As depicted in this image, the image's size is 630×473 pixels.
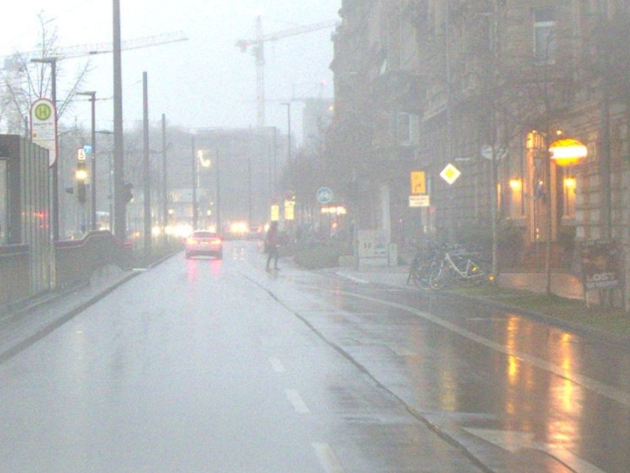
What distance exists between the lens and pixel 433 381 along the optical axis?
73.1m

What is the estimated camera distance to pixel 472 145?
71241 mm

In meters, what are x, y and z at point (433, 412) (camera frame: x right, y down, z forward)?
(3.36, 4.97, 73.05)

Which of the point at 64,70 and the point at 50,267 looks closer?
the point at 50,267

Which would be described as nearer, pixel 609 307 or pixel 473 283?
pixel 609 307

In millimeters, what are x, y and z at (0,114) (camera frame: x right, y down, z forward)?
(-4501, -1735, 36570)

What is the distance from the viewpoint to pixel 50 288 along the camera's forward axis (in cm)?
4016

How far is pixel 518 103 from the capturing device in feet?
202

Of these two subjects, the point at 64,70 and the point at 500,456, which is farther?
the point at 500,456

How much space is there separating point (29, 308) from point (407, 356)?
3590cm

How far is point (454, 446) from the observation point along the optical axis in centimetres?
7126

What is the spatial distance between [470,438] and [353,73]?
10648mm

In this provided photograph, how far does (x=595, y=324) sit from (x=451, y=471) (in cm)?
3043

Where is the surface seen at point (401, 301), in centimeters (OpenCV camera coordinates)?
(246, 183, 7302)

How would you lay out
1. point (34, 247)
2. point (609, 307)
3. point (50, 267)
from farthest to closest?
point (609, 307)
point (50, 267)
point (34, 247)

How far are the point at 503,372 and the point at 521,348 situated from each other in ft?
2.73

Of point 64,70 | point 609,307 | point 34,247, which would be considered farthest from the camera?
point 64,70

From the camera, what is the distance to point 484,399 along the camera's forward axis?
71.2m

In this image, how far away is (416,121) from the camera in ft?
234

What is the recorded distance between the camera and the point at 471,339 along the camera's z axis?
2811 inches

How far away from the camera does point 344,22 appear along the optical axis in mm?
71209

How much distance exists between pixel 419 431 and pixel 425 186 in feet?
22.6

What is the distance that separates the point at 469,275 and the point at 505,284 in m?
7.12
